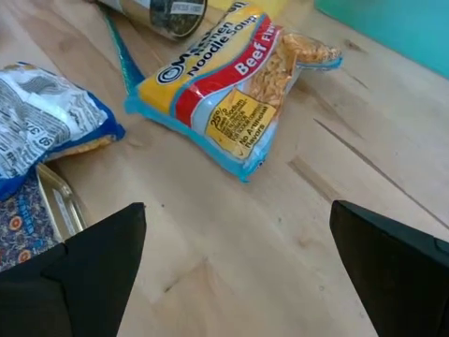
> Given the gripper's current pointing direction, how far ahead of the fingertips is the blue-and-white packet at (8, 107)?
10.4 cm ahead.
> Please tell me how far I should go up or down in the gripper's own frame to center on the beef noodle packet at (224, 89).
In the gripper's own frame, the vertical correction needed to align with the beef noodle packet at (224, 89) is 3.3 cm up.
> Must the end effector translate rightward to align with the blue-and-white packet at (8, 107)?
No
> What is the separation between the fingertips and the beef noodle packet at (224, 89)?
Around 11.3 cm to the beef noodle packet at (224, 89).
